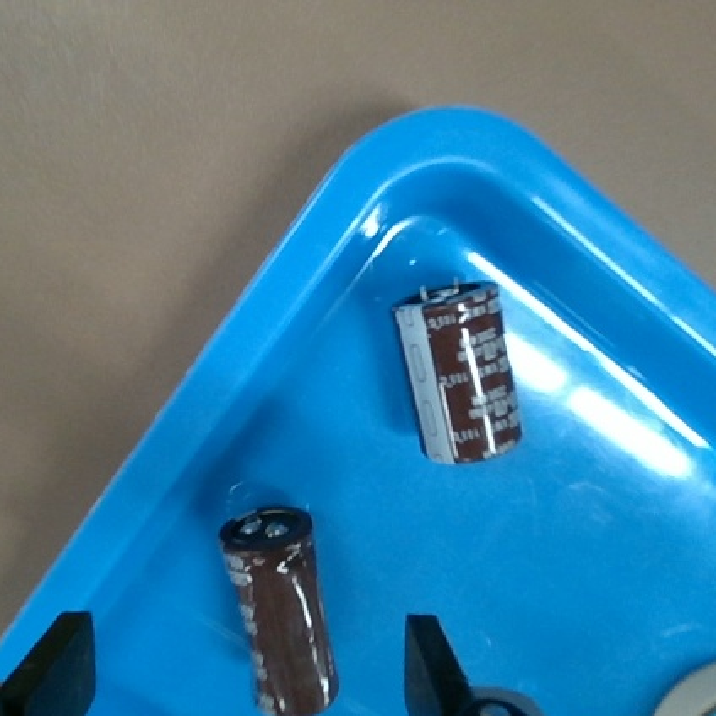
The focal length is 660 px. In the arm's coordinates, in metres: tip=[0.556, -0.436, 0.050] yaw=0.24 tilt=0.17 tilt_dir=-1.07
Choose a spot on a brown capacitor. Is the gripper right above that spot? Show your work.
Brown capacitor: pixel (267, 544)
Going straight down, the gripper lands at: (249, 598)
Offset right in the picture ~ 0.006 m
Offset up in the picture ~ 0.016 m
Picture right, in the arm's axes = (cos(yaw), sin(yaw)) = (cos(0.24), sin(0.24)) = (0.971, 0.238)
Picture up, in the arm's axes = (-sin(yaw), cos(yaw)) = (-0.238, 0.971)
Move = offset right * picture right + offset up * picture up = 0.006 * (0.971, 0.238) + 0.016 * (-0.238, 0.971) = (0.002, 0.017) m
Target = tip + move = (0.556, -0.436) + (0.002, 0.017) = (0.558, -0.419) m
Length of the move = sqrt(0.002**2 + 0.017**2) = 0.017 m
Lined up (within 0.02 m)? 0.017 < 0.02, so yes
